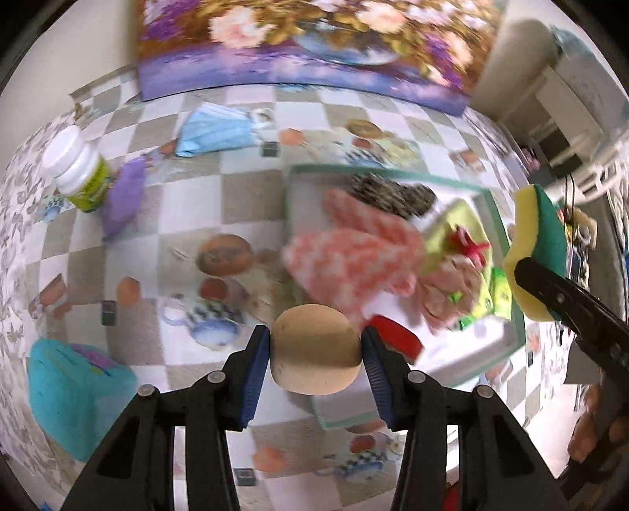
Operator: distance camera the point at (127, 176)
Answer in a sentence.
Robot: The depth is 16.7 centimeters.
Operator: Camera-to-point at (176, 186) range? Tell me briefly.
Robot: About 21.3 centimeters from the camera.
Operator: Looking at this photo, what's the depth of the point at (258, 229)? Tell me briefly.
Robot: Somewhere near 21.9 centimeters.
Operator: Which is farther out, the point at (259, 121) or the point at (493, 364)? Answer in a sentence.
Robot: The point at (259, 121) lies farther out.
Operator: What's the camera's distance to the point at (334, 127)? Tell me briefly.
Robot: Somewhere near 27.1 centimeters.
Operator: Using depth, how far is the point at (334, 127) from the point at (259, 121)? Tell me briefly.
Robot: Roughly 9.6 centimeters in a straight line.
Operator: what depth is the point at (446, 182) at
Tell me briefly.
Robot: Estimated at 25.8 centimeters.
